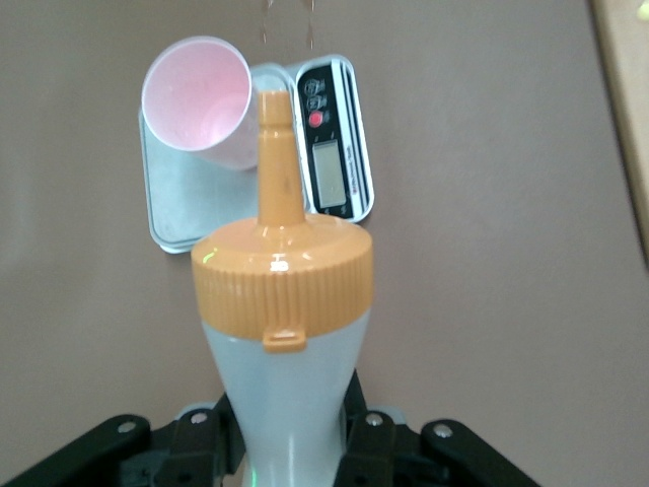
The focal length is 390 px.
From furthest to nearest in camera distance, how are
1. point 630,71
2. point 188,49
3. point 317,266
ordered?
point 630,71 > point 188,49 > point 317,266

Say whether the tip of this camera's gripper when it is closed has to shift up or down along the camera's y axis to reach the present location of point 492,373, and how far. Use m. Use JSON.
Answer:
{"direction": "down", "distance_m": 0.046}

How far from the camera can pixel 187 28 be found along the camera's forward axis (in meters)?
0.399

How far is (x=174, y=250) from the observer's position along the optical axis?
352 mm

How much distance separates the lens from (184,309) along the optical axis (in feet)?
1.244

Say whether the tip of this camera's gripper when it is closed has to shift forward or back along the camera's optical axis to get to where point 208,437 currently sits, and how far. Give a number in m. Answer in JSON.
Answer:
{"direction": "back", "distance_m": 0.057}

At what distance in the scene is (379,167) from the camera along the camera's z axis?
0.352 metres

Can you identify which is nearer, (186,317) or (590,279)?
(590,279)

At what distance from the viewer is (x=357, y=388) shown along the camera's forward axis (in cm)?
13.9

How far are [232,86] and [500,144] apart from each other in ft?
0.737

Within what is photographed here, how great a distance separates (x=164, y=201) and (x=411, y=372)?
0.263 metres

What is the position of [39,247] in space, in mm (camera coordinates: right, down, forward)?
(-309, 2, 417)

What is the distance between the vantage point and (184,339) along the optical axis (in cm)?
37.7

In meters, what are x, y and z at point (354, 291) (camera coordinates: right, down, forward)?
(0.007, 0.012, 0.097)

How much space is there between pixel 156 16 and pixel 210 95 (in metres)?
0.186

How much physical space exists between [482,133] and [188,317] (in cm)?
31.7

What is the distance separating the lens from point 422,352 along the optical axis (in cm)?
33.3

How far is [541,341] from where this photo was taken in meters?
0.316

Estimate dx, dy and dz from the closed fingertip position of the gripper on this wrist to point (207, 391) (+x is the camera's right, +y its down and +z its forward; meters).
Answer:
(-0.102, 0.078, 0.205)

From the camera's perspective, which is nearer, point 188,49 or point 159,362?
point 188,49

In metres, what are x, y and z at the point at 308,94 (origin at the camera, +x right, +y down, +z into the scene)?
(-0.016, -0.133, 0.347)

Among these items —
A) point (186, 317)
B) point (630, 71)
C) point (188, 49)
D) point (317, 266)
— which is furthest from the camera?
point (186, 317)

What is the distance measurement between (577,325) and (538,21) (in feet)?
0.844

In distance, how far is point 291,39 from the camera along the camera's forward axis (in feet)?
1.234

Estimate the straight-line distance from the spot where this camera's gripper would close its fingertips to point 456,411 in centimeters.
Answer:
21.5

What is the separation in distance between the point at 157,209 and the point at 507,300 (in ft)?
1.023

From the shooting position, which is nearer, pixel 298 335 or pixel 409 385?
pixel 298 335
